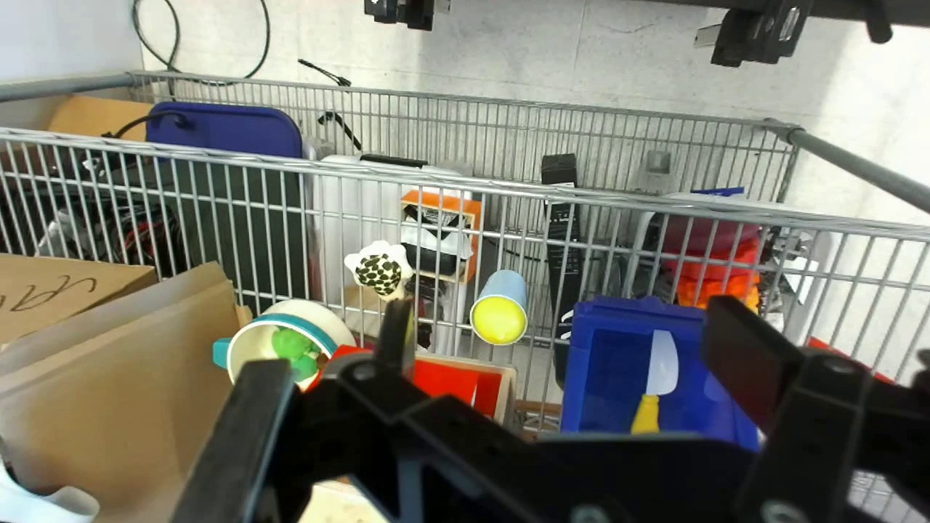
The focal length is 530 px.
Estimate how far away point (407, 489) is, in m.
0.099
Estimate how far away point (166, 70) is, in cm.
125.0
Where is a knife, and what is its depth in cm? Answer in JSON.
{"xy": [662, 367], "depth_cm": 49.1}
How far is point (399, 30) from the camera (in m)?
1.121
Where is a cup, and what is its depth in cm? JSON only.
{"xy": [501, 306], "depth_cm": 43.9}
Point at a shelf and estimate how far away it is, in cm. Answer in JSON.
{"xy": [509, 189], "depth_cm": 48.4}
